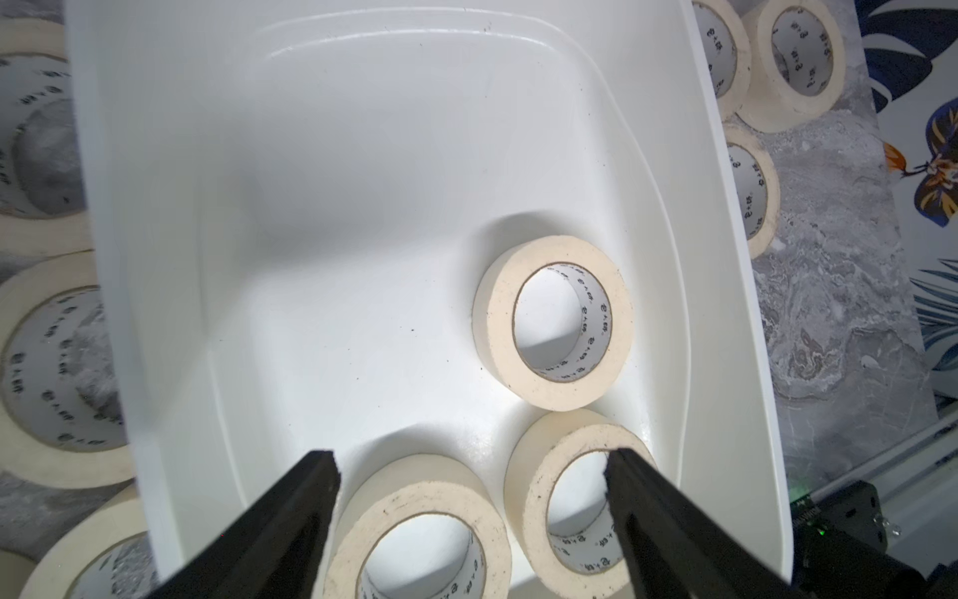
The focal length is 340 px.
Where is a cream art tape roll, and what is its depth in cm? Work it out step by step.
Position in the image: (564, 385)
Endpoints: (505, 385), (604, 255)
Span in the image = √((604 - 505)² + (385 - 255)²) = 163 px
Physical span ≈ 11.4 cm
Depth = focal length · physical span / span in the image = 340 · 11.4 / 163 = 23.8 cm
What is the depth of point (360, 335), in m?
0.236
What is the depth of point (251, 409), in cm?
20.4
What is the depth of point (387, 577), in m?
0.234
